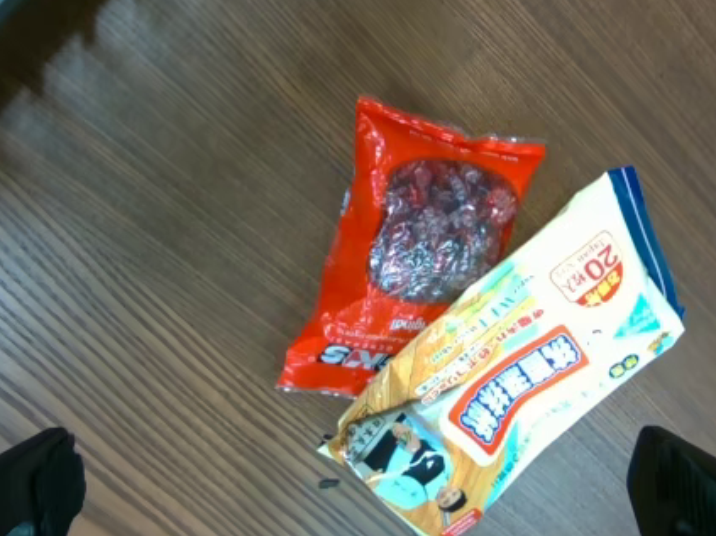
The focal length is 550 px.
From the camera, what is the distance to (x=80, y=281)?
28.5 cm

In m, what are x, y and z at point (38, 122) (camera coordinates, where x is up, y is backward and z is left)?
(0.071, -0.267, 0.157)

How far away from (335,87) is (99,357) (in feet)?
0.632

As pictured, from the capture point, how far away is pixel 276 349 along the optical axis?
0.311 m

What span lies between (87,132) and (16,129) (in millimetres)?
33

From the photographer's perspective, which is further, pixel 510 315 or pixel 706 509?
pixel 510 315

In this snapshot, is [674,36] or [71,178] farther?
[674,36]

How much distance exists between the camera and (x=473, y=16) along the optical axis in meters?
0.296

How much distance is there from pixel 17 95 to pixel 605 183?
294 millimetres

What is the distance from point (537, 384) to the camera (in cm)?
30.9

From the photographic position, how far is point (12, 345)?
0.936ft

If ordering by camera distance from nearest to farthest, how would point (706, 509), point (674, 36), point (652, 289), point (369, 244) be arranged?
point (706, 509), point (369, 244), point (652, 289), point (674, 36)

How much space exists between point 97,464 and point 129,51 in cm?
22.3

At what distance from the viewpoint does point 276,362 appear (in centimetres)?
31.3

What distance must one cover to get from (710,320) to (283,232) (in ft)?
0.939

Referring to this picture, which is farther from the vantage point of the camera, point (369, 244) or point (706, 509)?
point (369, 244)

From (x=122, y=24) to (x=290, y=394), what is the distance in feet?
0.701

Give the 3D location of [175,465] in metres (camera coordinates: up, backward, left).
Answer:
(-0.113, -0.315, 0.105)

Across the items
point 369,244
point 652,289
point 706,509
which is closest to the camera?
point 706,509

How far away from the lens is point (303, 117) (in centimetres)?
28.9

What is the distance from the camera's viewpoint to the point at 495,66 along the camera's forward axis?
0.995 feet

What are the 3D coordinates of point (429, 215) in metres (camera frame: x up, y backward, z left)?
(0.026, -0.277, -0.036)

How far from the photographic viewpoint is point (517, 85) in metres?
0.307
